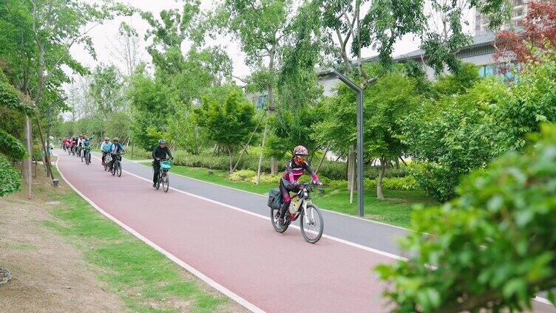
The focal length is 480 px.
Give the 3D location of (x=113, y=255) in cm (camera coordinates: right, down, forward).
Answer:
(-284, 172, 823)

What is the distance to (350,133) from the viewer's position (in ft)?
54.1

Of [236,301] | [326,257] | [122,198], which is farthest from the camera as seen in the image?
[122,198]

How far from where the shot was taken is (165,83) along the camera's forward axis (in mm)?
47250

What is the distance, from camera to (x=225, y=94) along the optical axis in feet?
99.6

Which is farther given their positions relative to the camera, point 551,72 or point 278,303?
point 551,72

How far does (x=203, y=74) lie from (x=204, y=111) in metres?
2.73

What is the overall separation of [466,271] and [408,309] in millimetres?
348

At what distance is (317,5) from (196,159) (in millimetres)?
20147

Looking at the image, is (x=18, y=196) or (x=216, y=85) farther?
(x=216, y=85)

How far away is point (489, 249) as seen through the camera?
1.46 m

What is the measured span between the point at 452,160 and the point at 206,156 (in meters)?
24.3

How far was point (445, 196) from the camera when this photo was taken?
12711 mm

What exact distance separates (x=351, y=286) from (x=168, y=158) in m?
13.0

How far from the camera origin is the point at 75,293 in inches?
228

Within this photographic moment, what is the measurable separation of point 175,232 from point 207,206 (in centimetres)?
431

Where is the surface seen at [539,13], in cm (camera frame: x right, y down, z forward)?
(963, -527, 1755)

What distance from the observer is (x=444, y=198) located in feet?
42.3

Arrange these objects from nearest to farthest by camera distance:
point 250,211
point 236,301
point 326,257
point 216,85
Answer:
1. point 236,301
2. point 326,257
3. point 250,211
4. point 216,85

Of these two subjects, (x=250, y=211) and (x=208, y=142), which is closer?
(x=250, y=211)

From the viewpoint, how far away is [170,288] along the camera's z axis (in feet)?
21.1

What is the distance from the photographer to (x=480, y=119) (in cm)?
1220

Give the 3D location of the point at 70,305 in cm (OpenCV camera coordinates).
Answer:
(-232, 167, 534)
